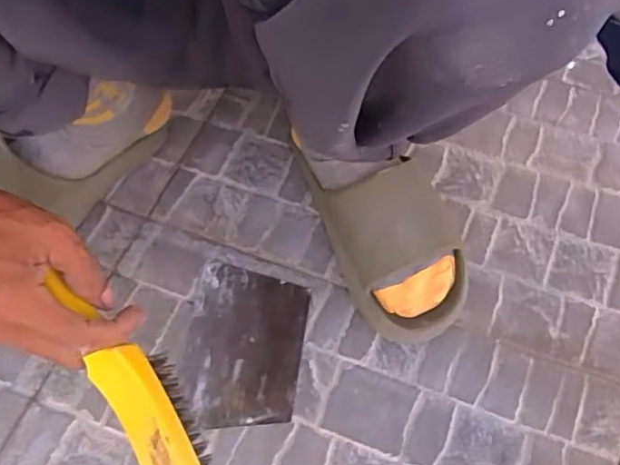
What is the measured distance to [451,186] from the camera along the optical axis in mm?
567

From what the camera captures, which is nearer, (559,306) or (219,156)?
(559,306)

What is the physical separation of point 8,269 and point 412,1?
278 millimetres

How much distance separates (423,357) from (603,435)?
0.151m

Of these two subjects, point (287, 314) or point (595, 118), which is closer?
point (287, 314)

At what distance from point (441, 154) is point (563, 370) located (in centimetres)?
23.3

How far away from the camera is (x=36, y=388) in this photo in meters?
0.504

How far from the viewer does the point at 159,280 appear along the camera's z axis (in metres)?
0.541

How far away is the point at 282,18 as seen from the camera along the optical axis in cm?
21.2

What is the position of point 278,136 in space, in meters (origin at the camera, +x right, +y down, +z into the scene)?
(-0.030, -0.096, 0.611)

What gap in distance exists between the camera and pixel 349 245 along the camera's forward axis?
490mm

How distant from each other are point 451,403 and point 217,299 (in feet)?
0.713

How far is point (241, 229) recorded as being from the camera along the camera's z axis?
0.561 meters

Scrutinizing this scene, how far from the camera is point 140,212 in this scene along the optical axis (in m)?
0.579

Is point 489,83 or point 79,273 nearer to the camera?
point 489,83

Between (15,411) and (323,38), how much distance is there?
43.4 cm

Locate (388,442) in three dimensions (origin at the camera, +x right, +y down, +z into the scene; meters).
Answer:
(0.063, 0.164, 0.459)

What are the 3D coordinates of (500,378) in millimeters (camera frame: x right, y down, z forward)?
(157, 119, 475)

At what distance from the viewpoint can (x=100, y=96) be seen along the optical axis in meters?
0.497

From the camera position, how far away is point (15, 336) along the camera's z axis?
349mm

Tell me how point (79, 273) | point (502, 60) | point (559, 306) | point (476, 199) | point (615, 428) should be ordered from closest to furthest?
point (502, 60), point (79, 273), point (615, 428), point (559, 306), point (476, 199)

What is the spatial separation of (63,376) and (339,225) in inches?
10.16

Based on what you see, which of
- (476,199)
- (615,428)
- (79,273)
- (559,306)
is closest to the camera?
(79,273)
